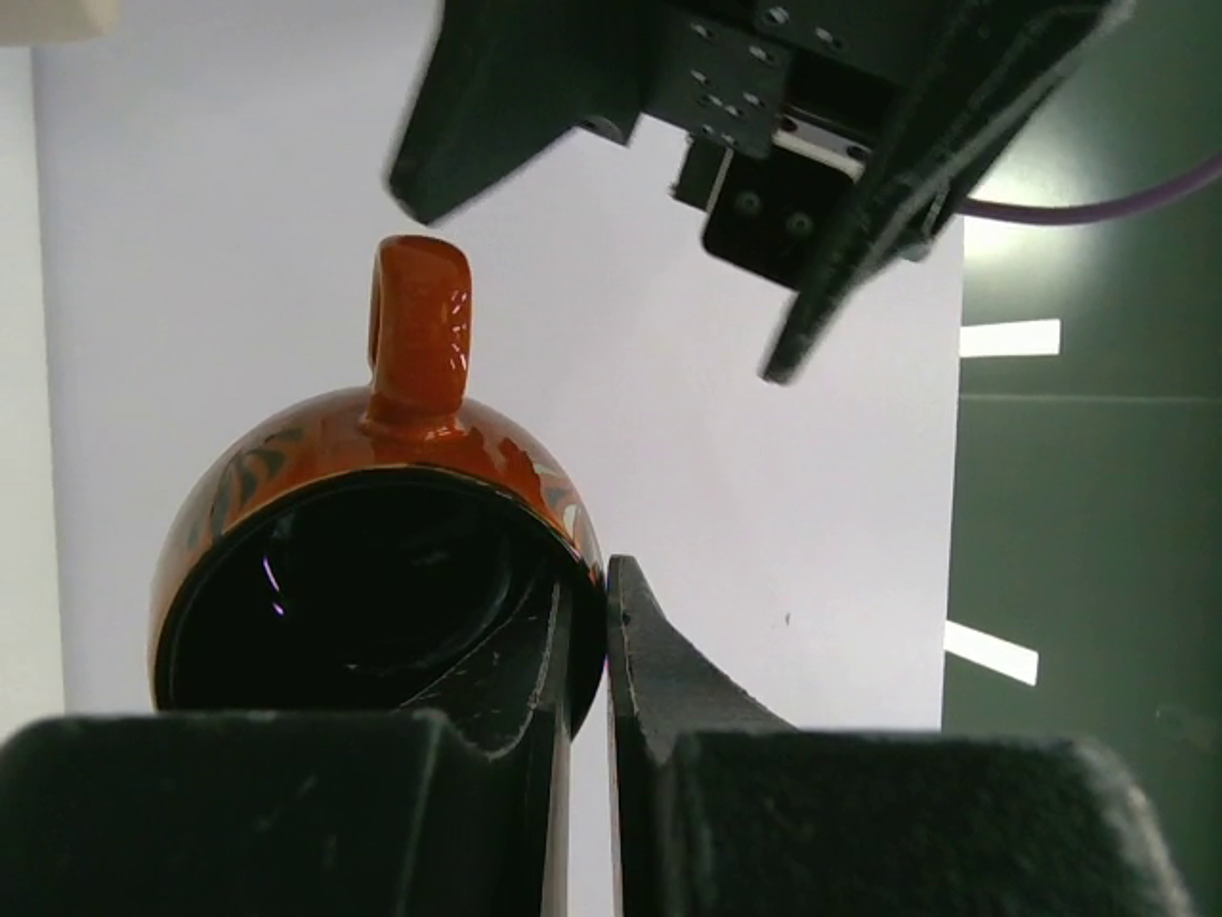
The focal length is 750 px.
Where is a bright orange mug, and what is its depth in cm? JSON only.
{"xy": [358, 539], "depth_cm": 15.4}
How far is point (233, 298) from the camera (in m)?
0.65
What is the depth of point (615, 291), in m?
0.75
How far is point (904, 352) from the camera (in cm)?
87.0
